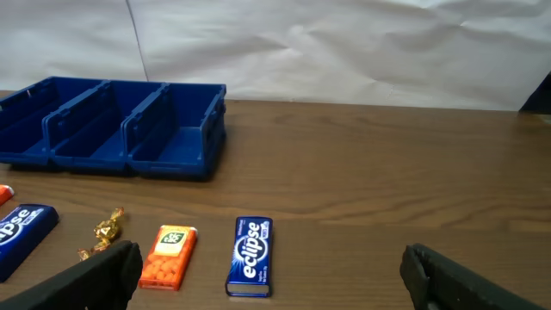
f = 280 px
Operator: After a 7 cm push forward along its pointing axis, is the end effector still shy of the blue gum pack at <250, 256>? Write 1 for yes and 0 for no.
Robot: 1
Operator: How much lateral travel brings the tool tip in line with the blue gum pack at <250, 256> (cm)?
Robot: I'd say 2.4 cm to the left.
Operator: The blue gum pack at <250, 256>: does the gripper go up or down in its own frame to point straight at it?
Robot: You'd move down.
